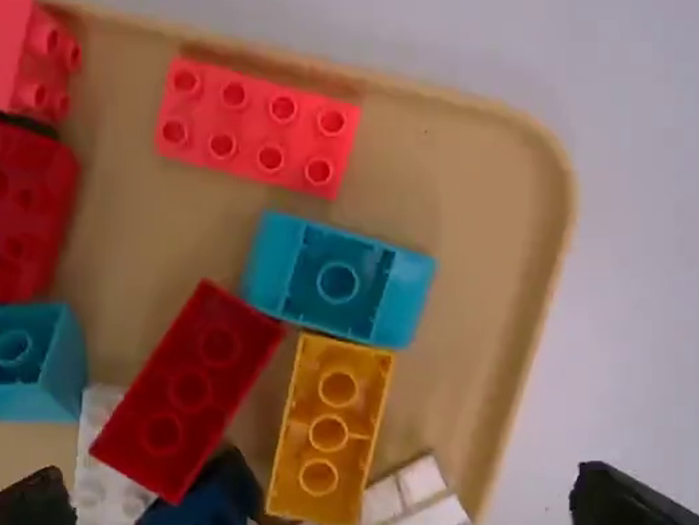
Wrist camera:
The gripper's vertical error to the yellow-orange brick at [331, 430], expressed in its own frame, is 4.5 centimetres down.
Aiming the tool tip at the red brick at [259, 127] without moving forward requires 2.1 centimetres left and 4.9 centimetres up.
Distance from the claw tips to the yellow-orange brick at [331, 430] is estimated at 8.4 centimetres.
